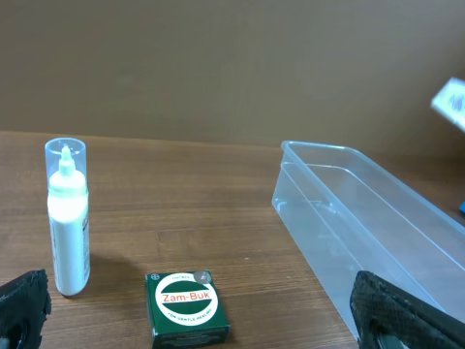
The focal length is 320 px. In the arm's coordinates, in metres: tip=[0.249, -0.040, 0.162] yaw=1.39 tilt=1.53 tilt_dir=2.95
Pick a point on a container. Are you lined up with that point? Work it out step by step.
Container: at (383, 229)
Going straight down, the gripper lands: below the image
Gap right in the image: about 0.270 m
Gap up in the image: about 0.267 m
Image right, in the arm's axes = (cos(yaw), sin(yaw)) = (cos(1.39), sin(1.39)) = (0.180, 0.984)
Image up, in the arm's axes = (-sin(yaw), cos(yaw)) = (-0.984, 0.180)
Move = gap right * image right + gap up * image up = 0.270 * (0.180, 0.984) + 0.267 * (-0.984, 0.180) = (-0.214, 0.314) m
Target = tip + move = (0.249, -0.040) + (-0.214, 0.314) = (0.035, 0.274) m
Distance to move = sqrt((-0.214)^2 + 0.314^2) = 0.380 m
Lined up (within 0.02 m)? 0.380 >= 0.02, so no
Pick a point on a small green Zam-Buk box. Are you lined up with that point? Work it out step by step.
Small green Zam-Buk box: at (189, 325)
Going straight down, the gripper lands: below the image
Gap right in the image: about 0.016 m
Gap up in the image: about 0.100 m
Image right, in the arm's axes = (cos(yaw), sin(yaw)) = (cos(1.39), sin(1.39)) = (0.180, 0.984)
Image up, in the arm's axes = (-sin(yaw), cos(yaw)) = (-0.984, 0.180)
Move = gap right * image right + gap up * image up = 0.016 * (0.180, 0.984) + 0.100 * (-0.984, 0.180) = (-0.096, 0.034) m
Target = tip + move = (0.249, -0.040) + (-0.096, 0.034) = (0.153, -0.006) m
Distance to move = sqrt((-0.096)^2 + 0.034^2) = 0.102 m
Lined up (within 0.02 m)? 0.102 >= 0.02, so no
